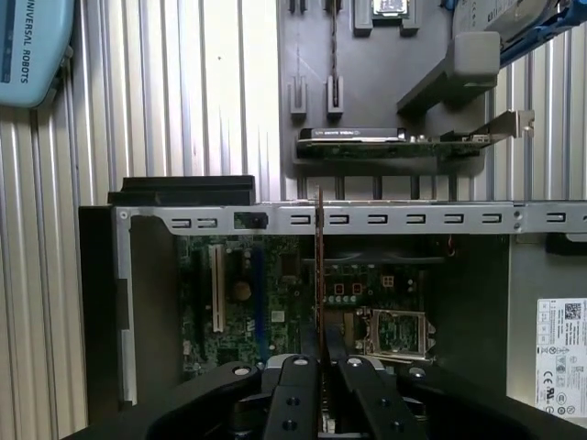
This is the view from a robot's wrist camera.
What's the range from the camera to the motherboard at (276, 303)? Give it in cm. About 37.1 cm from the camera.
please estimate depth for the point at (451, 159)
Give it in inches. It's roughly 13.8 in from the lens.
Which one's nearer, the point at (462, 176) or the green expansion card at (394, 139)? Looks like the green expansion card at (394, 139).
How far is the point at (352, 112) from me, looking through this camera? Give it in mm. The point at (352, 112) sits about 365 mm away.
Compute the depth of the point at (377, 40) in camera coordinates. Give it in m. Roughly 0.361 m from the viewpoint.
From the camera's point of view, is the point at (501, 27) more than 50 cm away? Nope
